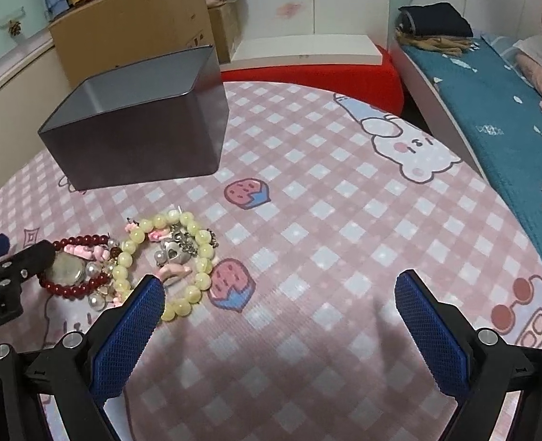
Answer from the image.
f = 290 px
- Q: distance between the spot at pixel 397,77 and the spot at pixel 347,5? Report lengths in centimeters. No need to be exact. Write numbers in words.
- forty-seven centimetres
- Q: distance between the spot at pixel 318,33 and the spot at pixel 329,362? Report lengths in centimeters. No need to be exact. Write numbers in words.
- one hundred fifty-two centimetres
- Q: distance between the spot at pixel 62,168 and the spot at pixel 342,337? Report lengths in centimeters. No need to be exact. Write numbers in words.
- twenty-five centimetres
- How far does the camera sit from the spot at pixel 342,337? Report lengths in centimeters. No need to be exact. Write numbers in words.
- thirteen centimetres
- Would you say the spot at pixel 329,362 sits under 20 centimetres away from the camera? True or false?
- true
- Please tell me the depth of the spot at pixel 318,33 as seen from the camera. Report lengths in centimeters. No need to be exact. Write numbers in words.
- one hundred twenty-five centimetres
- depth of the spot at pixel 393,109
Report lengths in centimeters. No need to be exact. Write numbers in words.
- one hundred eighteen centimetres
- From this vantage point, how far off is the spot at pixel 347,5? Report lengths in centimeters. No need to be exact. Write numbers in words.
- one hundred eleven centimetres
